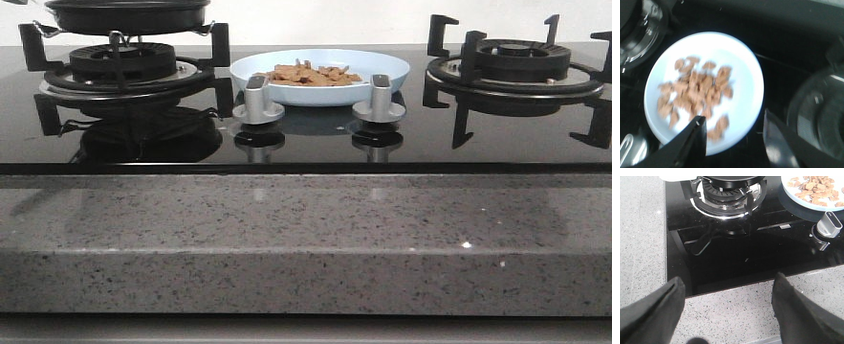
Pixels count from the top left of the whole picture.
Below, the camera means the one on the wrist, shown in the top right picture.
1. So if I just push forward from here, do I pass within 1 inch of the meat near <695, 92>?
no
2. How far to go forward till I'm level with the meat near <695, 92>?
151 millimetres
